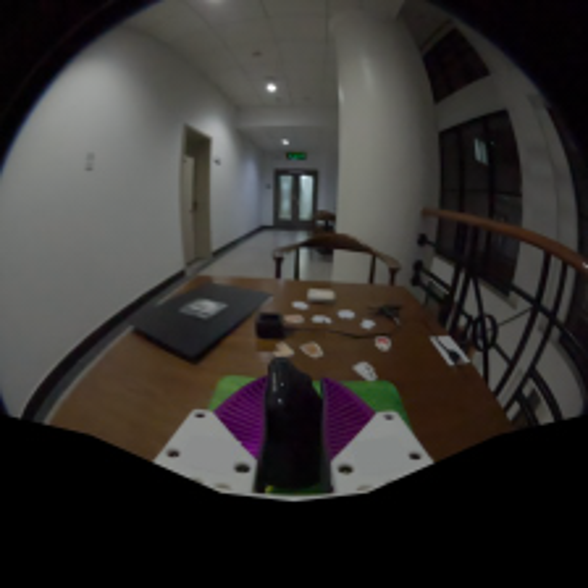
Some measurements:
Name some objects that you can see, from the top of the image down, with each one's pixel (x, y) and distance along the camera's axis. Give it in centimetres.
- wooden chair: [321, 240], 130.5 cm
- black laptop: [190, 324], 42.5 cm
- small paper sticker: [381, 342], 41.3 cm
- small paper sticker: [313, 350], 39.0 cm
- small paper sticker: [282, 350], 38.8 cm

